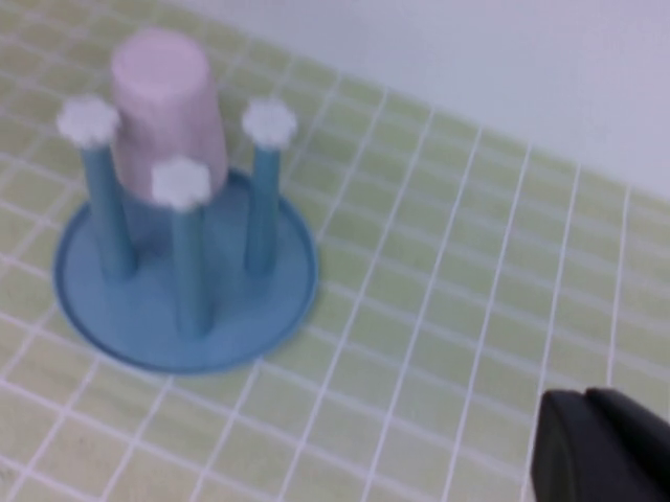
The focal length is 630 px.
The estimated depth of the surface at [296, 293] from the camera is 47.7 cm.
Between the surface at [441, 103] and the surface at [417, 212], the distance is 13.9 cm.
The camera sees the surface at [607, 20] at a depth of 49.8 cm.
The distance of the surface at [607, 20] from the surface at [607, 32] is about 1.1 cm.
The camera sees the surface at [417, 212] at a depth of 54.3 cm.
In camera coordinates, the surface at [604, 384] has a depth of 47.7 cm.
